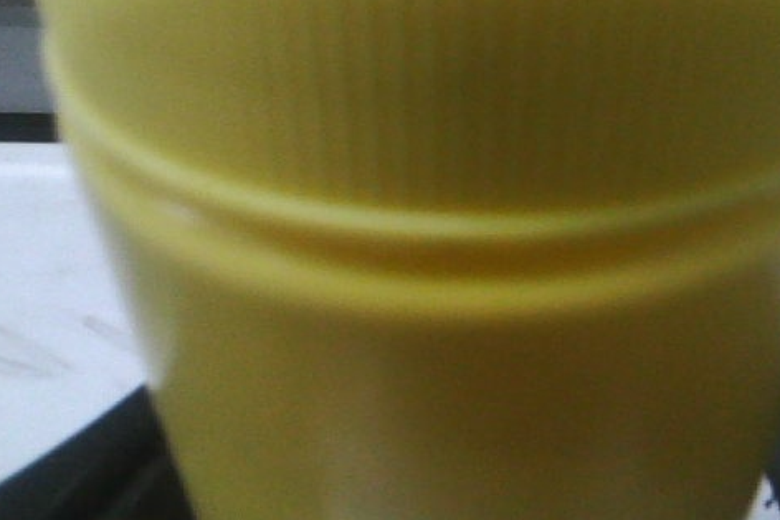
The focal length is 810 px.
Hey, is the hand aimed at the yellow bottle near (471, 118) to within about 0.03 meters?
nope

